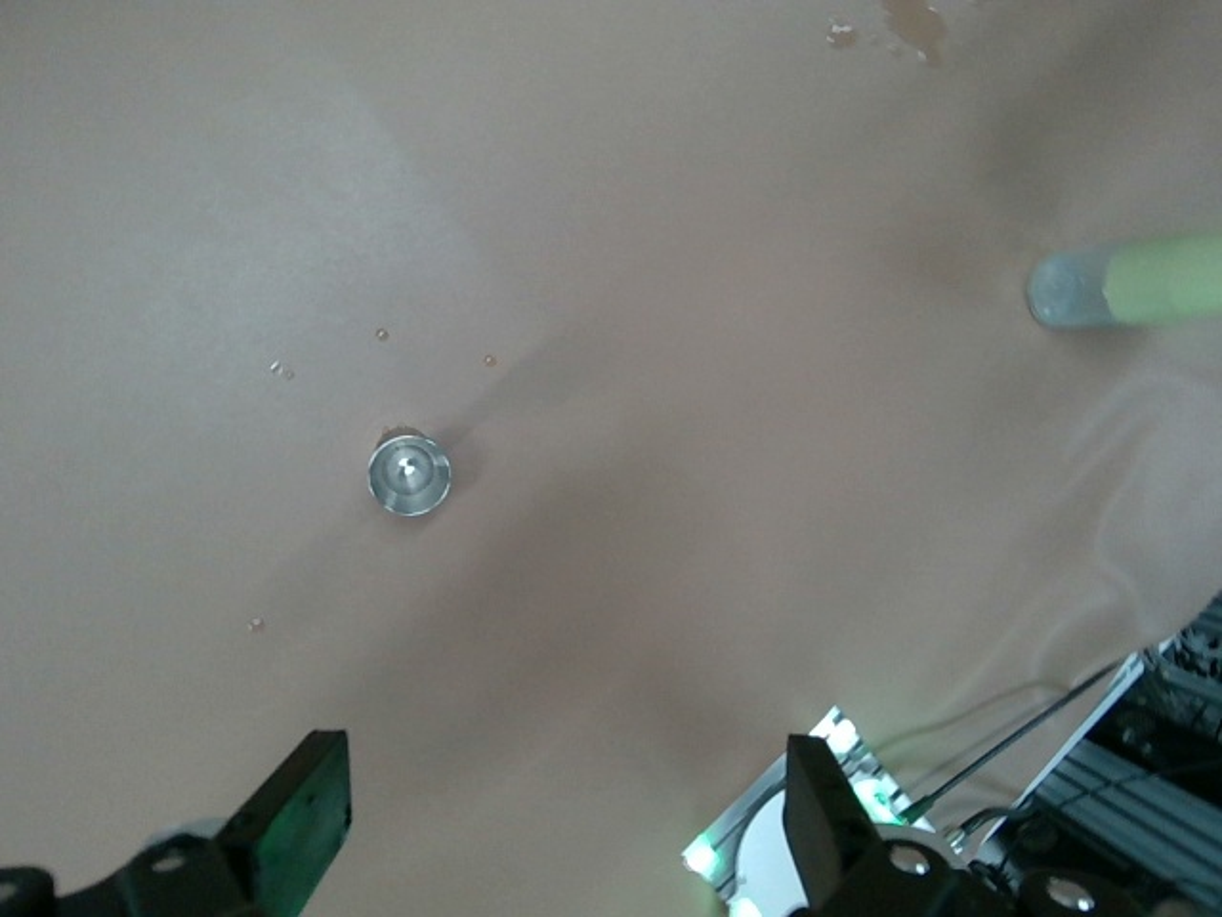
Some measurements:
1. What's the minimum gripper opening that fits around the small steel jigger at (411, 474)? (Unit: cm) Leave out the unit.
4.8
